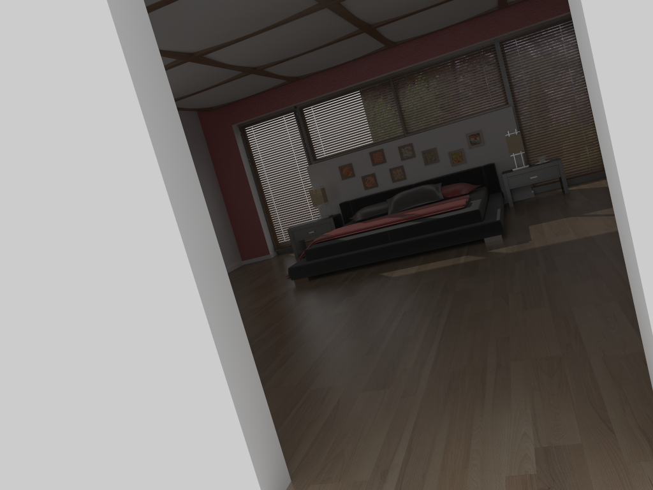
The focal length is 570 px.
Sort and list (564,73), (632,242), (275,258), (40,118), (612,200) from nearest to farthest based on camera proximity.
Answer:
(632,242) < (612,200) < (40,118) < (564,73) < (275,258)

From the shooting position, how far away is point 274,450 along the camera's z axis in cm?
197

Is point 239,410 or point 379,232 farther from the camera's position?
point 379,232

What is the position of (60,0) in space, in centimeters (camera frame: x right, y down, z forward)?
(-79, -73, 168)

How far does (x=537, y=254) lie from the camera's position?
4276 millimetres

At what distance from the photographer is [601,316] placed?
273cm

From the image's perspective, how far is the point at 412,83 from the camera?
25.7ft

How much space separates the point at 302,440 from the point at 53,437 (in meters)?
0.94

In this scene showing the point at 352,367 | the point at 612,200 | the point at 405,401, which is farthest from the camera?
the point at 352,367

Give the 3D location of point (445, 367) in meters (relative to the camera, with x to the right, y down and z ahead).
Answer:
(0.56, 0.57, 2.66)

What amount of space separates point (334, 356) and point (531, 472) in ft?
5.48

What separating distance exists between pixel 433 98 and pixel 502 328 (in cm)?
541

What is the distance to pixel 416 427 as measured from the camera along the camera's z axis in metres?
2.16

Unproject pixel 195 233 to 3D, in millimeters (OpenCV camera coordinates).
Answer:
(-418, -38, 1804)

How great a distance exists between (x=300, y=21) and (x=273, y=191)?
395cm

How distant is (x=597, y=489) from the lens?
60.4 inches

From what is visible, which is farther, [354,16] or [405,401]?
[354,16]

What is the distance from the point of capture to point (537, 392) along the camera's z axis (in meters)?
2.16

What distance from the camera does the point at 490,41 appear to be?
7.37 meters

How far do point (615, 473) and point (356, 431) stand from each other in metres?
0.98

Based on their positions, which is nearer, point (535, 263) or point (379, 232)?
point (535, 263)

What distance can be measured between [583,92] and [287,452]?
6611 mm

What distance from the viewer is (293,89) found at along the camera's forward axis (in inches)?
320
